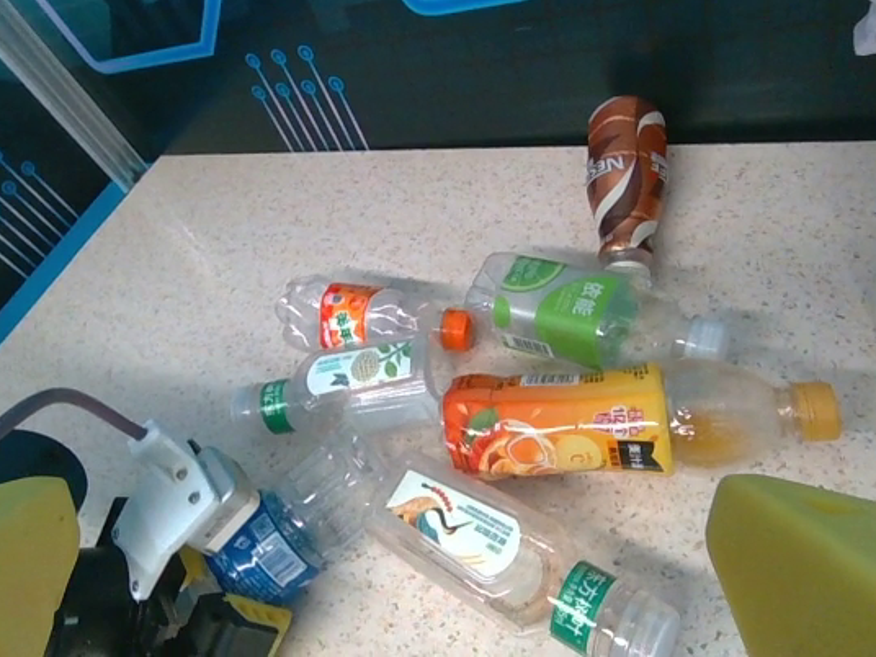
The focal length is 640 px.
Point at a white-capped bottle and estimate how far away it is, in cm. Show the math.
Pixel: (549, 309)
Opposite edges: (468, 293), (726, 345)
Size in pixels = √((726 − 468)² + (345 − 293)²) = 263 px
True size ≈ 16.1 cm
Depth = focal length × true size ÷ size in pixels = 640 × 16.1 ÷ 263 = 39.2 cm
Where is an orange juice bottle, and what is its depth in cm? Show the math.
Pixel: (688, 412)
Opposite edges: (444, 433), (837, 405)
Size in pixels = √((837 − 444)² + (433 − 405)²) = 394 px
True size ≈ 20.0 cm
Depth = focal length × true size ÷ size in pixels = 640 × 20.0 ÷ 394 = 32.5 cm
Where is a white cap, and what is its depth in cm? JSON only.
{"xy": [706, 342], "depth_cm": 36.6}
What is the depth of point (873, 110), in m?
0.453
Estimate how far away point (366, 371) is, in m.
0.428
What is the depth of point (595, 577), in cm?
30.5
